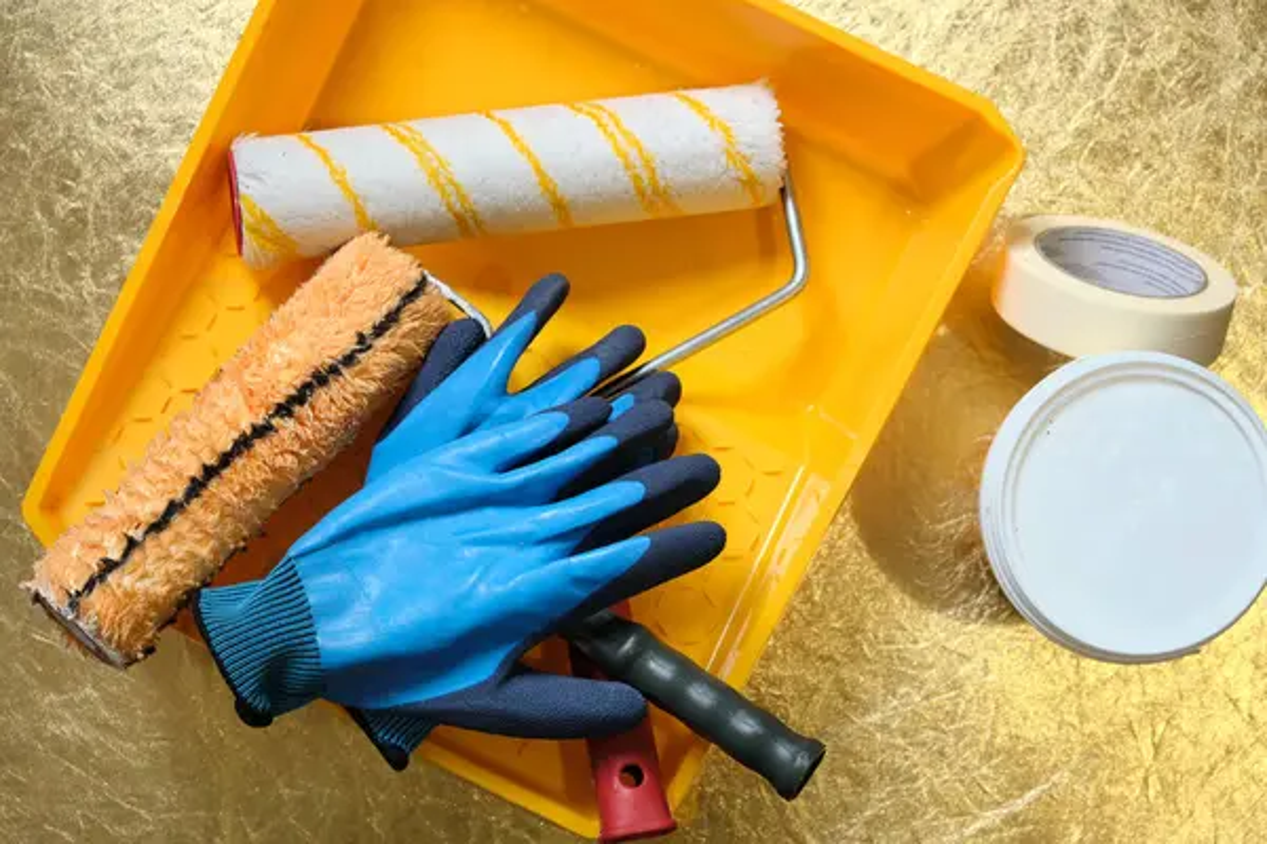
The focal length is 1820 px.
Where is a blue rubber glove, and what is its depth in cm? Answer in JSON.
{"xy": [469, 581], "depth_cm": 77.1}
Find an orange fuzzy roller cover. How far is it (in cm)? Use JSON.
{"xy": [243, 450], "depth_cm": 78.4}
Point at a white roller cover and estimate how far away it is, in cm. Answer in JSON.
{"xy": [507, 169], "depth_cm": 83.8}
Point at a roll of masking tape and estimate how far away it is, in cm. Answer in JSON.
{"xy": [1111, 290], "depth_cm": 85.5}
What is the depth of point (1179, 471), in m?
0.853
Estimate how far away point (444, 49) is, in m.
0.897
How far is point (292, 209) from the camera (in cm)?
82.5
